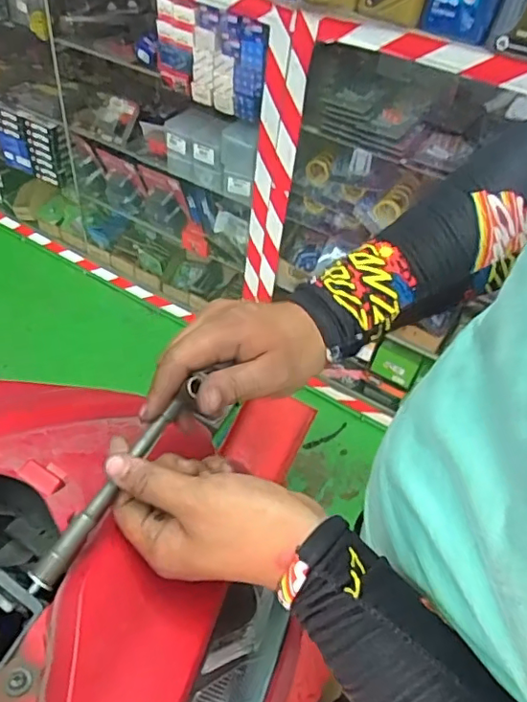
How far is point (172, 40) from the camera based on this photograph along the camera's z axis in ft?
4.22

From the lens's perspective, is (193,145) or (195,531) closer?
(195,531)

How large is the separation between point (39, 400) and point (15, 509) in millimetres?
88

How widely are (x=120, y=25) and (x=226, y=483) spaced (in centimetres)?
153.5

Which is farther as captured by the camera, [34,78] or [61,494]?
[34,78]

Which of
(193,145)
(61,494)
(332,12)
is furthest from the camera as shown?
(193,145)

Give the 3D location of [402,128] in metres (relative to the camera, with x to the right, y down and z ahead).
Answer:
(0.295, -0.475, 1.211)

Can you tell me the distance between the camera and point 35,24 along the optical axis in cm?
146.3

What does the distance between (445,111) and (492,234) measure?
1.07 meters

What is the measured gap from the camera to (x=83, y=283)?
201.1cm

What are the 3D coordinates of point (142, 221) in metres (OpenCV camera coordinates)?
(-0.404, -0.427, 1.821)

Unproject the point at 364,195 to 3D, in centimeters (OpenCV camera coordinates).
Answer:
(24.1, -37.4, 136.2)

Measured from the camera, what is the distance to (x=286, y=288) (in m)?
1.60

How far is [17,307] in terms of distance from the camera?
192.0 cm

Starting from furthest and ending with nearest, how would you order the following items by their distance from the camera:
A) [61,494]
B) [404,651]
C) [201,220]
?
[201,220]
[61,494]
[404,651]

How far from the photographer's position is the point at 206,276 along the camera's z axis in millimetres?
1839

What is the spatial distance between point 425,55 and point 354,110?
19.9cm

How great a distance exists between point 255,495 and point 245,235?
4.365ft

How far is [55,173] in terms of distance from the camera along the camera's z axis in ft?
6.11

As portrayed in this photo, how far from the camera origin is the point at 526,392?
27.1 centimetres

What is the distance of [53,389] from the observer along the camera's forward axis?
48.9cm

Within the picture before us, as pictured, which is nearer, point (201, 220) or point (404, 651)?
point (404, 651)

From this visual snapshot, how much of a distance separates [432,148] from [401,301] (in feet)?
3.06
